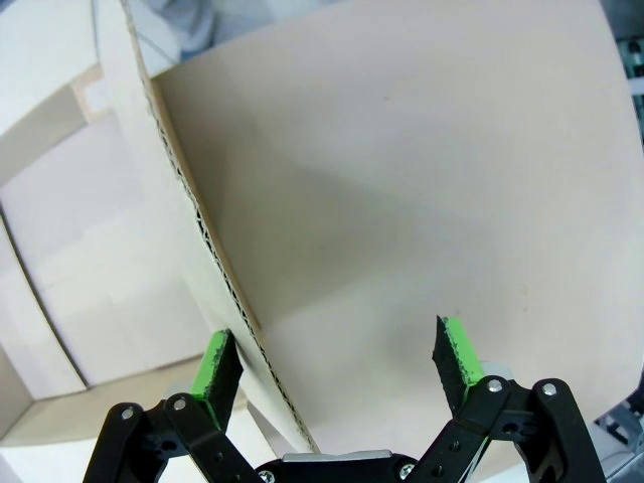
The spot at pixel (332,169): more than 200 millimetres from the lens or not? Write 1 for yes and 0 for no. 1
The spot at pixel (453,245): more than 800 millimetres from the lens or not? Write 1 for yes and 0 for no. 0
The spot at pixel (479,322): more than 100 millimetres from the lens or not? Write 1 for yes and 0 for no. 1
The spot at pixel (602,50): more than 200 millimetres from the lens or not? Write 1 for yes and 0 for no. 1
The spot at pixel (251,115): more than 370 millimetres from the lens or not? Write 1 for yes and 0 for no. 0
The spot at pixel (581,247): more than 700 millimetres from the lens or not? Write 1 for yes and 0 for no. 0
